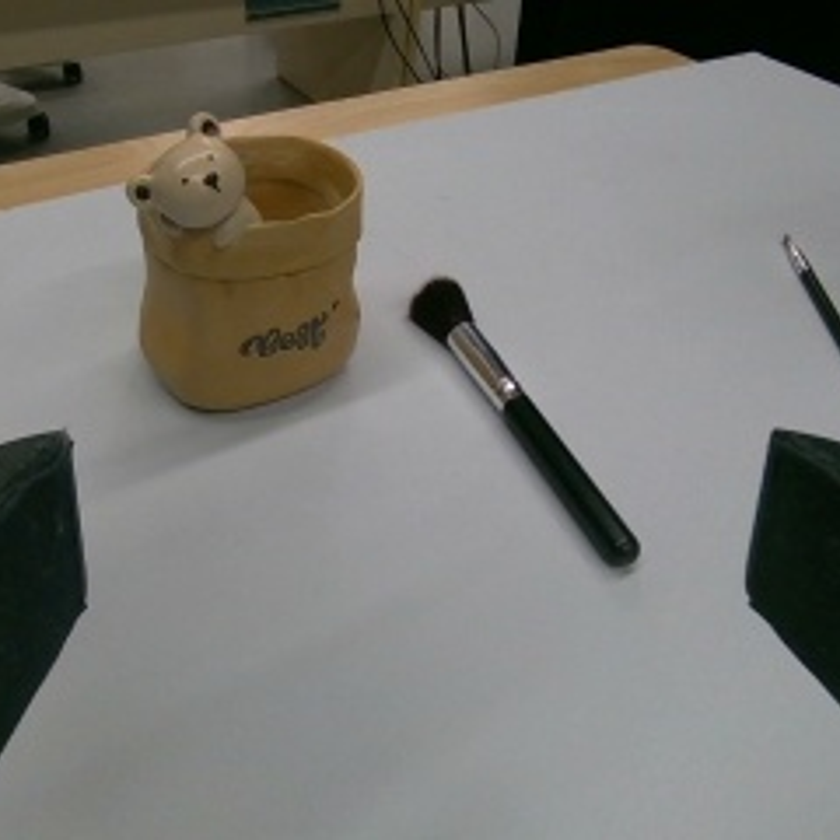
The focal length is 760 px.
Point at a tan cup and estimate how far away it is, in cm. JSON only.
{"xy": [250, 313], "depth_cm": 25.7}
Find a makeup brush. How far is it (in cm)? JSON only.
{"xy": [442, 316], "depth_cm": 32.0}
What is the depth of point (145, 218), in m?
0.25
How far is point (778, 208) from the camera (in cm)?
42.8
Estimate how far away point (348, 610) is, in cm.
22.9
